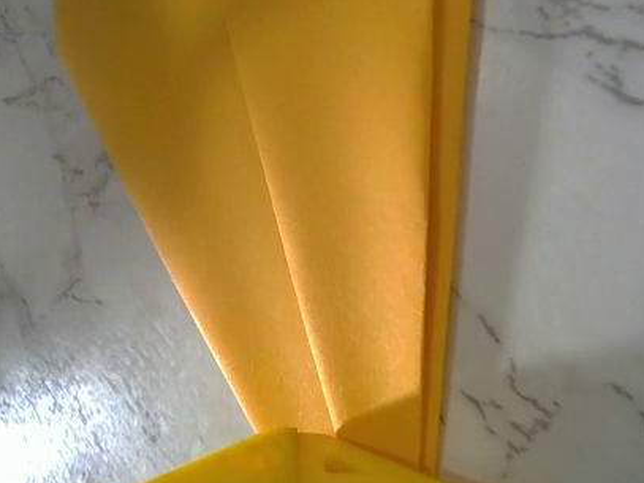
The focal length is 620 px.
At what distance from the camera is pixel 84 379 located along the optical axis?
13.5 cm

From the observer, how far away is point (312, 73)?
0.088m

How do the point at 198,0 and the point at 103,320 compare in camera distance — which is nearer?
the point at 198,0

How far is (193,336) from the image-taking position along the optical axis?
111 mm

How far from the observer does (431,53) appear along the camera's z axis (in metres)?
0.077

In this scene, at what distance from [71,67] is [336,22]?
70 millimetres

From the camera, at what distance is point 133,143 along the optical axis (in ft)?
0.386

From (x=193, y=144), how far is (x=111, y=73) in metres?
0.029

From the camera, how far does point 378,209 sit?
84mm

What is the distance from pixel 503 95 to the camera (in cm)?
7.3

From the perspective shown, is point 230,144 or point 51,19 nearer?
point 230,144

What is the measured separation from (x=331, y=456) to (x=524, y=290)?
0.033 meters

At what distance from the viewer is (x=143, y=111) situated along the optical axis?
0.378 feet

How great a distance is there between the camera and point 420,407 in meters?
0.082

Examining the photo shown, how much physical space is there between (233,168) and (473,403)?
5.1 centimetres

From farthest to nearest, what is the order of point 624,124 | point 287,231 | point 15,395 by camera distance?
point 15,395
point 287,231
point 624,124

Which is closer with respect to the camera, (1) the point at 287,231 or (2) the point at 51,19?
(1) the point at 287,231

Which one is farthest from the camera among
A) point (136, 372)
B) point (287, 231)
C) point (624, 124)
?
point (136, 372)

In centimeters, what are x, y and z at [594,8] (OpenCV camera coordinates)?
(2.9, -2.5, 6.6)

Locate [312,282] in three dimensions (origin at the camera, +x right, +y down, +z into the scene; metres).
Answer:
(-0.001, 0.006, 0.091)

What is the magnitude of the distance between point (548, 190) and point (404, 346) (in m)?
0.027

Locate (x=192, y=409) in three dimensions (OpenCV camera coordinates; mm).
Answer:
(-24, 30, 113)

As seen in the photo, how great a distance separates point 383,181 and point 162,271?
0.052m
